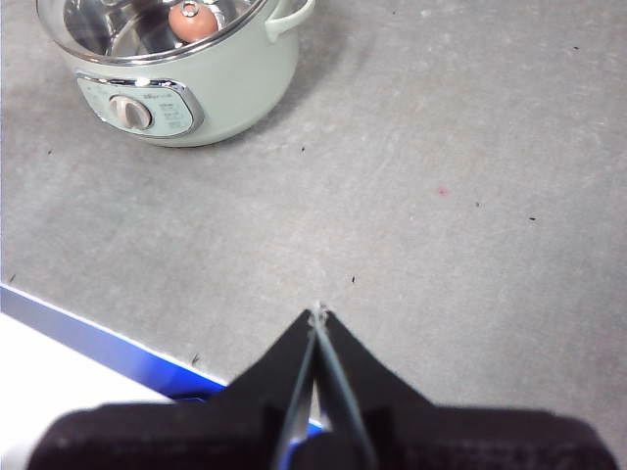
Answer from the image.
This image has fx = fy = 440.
Q1. camera to the spot at pixel <158, 190> distance pls
Answer in cm. Reply in plain English.
A1. I'd say 47.9 centimeters.

Q2. How far back from the lens is the spot at pixel <312, 339>? Answer in cm. Reply in plain English.
A2. I'd estimate 10.8 centimeters.

Q3. How far back from the lens is the spot at pixel <13, 26>? Answer in cm. Reply in plain English.
A3. It's about 61.7 centimeters away.

